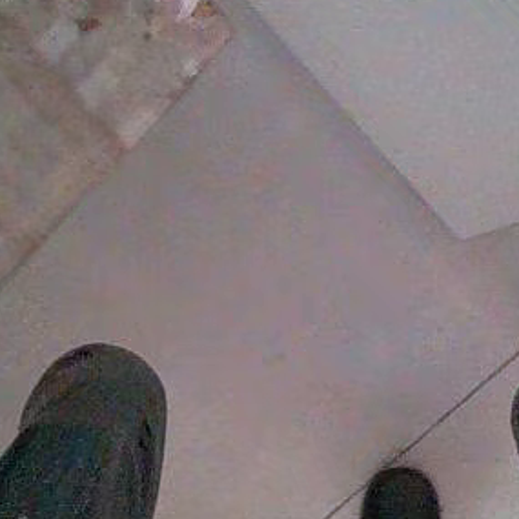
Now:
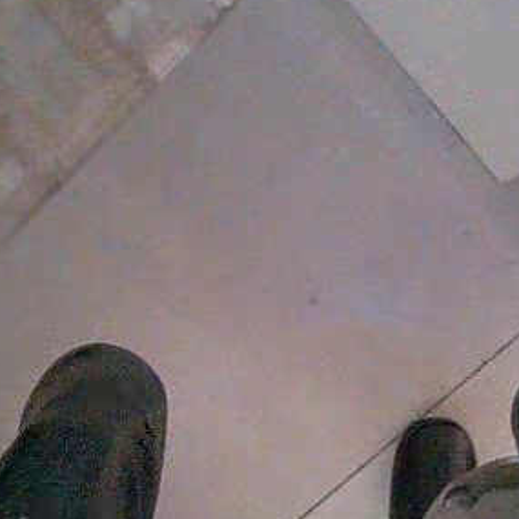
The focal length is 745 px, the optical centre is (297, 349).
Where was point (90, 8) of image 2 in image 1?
[62, 80]
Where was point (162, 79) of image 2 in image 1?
[132, 145]
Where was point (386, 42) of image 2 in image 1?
[346, 108]
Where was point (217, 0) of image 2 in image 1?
[183, 71]
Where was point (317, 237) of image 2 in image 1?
[284, 294]
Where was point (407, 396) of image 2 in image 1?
[374, 444]
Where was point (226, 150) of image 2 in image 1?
[195, 212]
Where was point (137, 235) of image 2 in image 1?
[111, 295]
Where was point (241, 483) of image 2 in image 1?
out of view
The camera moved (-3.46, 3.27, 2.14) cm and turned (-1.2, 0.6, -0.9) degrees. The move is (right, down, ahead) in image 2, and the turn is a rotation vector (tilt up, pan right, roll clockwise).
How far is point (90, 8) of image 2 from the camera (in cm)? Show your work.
In image 1: (62, 80)
Lens distortion: small
Corrected for the turn = (62, 80) rotated by (1.2, -0.6, 0.9) degrees = (56, 58)
Shift in y = 58 - 8 = 50 px
Pixels from centre = 58 - 349 = -291 px
Depth = (focal length * move down - pixels from centre * move ahead) / shift = (745 * 3.27 - (-291) * 2.14) / 50 = (2436.15 - (-622.74)) / 50 = 3058.89 / 50 = 61.2 cm
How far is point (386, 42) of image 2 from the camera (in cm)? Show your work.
In image 1: (346, 108)
Lens distortion: small
Corrected for the turn = (346, 108) rotated by (1.2, -0.6, 0.9) degrees = (342, 92)
Shift in y = 92 - 42 = 50 px
Pixels from centre = 92 - 349 = -257 px
Depth = (focal length * move down - pixels from centre * move ahead) / shift = (745 * 3.27 - (-257) * 2.14) / 50 = (2436.15 - (-549.98)) / 50 = 2986.13 / 50 = 59.7 cm
